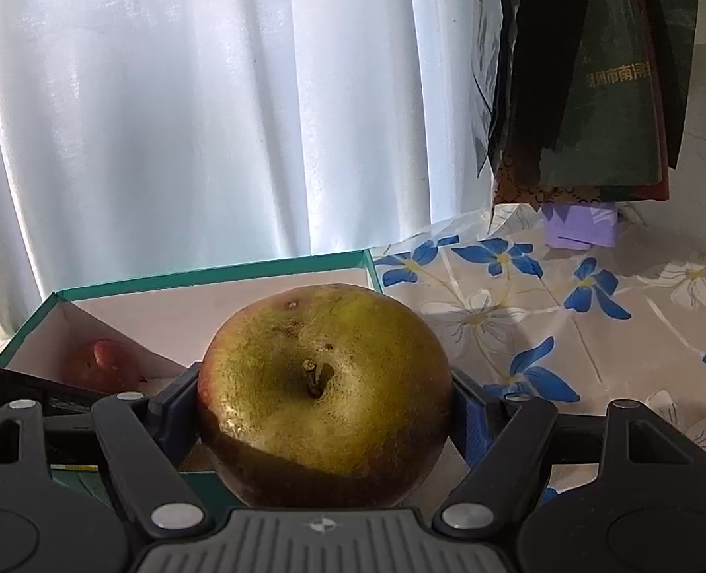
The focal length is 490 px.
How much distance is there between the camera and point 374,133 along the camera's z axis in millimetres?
542

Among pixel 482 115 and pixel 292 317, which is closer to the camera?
pixel 292 317

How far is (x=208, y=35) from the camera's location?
45.2 cm

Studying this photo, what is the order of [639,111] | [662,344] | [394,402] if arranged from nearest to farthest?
[394,402] < [639,111] < [662,344]

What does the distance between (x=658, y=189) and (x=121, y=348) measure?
46.4 cm

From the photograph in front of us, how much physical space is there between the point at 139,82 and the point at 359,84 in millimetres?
239

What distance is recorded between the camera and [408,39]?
1.603 feet

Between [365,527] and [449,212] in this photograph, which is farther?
[449,212]

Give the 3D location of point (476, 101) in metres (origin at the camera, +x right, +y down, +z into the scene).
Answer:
(0.114, -0.166, 0.416)

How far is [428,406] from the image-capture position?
4.20 inches

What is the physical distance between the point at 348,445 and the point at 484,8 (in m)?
0.376

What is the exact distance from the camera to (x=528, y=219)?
2.020 feet

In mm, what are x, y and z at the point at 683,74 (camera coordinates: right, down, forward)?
(252, -152, 284)

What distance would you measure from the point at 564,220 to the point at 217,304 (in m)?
0.323

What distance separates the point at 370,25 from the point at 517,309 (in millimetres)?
332

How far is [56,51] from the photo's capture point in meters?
0.396

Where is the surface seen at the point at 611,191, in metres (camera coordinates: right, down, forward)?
(0.220, -0.077, 0.371)

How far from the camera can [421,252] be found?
583 millimetres

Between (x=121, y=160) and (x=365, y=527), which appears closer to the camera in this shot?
(x=365, y=527)

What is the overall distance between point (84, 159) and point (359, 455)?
1.635 feet

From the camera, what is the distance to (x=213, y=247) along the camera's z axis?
1.890ft

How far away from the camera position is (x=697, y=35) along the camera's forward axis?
0.298 m

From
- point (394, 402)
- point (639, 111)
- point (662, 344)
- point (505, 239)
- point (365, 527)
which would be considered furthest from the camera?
point (505, 239)
